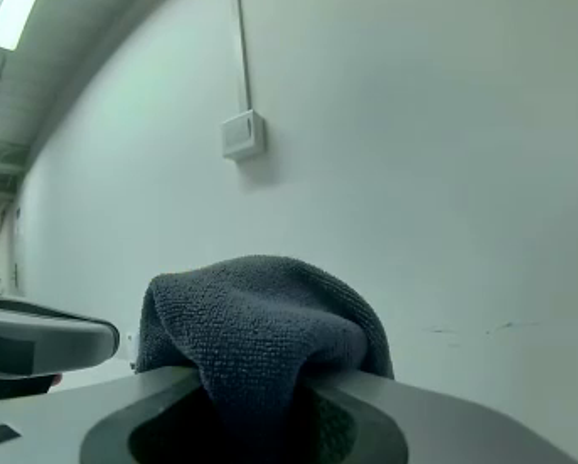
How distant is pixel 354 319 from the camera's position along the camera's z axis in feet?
0.328

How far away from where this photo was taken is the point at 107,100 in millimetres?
934

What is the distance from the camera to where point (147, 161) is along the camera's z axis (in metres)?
0.728

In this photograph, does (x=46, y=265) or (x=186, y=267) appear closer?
(x=186, y=267)

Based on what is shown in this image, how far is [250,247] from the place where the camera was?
0.531 m

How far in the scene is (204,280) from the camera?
90 mm

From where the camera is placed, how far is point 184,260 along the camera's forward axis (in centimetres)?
62.4

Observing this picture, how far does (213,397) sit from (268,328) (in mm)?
29

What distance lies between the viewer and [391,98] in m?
0.408

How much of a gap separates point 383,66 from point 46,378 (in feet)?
1.966

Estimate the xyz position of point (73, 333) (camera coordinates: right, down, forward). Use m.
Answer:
(-0.117, 0.057, 0.105)

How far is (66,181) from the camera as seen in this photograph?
1.158m

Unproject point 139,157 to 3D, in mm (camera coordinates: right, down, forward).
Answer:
(-502, -255, 754)

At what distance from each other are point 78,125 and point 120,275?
1.051 m

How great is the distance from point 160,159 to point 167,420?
77.7 cm

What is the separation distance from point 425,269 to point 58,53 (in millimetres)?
2367

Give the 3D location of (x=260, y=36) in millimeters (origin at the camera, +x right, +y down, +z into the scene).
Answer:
(-58, -484, 539)

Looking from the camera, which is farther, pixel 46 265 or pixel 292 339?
pixel 46 265

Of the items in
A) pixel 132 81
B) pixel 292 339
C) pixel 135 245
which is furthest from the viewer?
pixel 132 81

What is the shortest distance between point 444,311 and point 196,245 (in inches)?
21.13

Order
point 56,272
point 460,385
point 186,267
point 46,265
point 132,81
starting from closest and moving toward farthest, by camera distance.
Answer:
point 460,385 < point 186,267 < point 132,81 < point 56,272 < point 46,265

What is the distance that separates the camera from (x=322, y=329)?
0.084 m

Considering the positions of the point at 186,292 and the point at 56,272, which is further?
the point at 56,272
